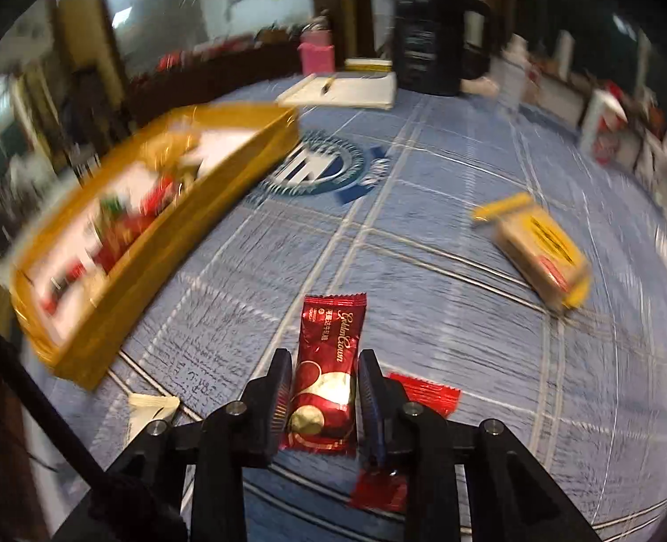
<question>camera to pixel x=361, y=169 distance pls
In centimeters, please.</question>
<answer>23.8 centimeters</answer>
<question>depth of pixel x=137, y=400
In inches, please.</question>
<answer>4.5 inches</answer>
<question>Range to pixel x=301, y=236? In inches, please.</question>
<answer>7.3 inches</answer>
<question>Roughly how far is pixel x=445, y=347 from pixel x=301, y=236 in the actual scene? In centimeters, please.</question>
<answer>11.7 centimeters</answer>
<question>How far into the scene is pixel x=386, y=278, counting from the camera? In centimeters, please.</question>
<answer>16.3 centimeters</answer>
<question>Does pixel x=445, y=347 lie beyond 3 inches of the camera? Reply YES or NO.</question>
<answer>YES</answer>
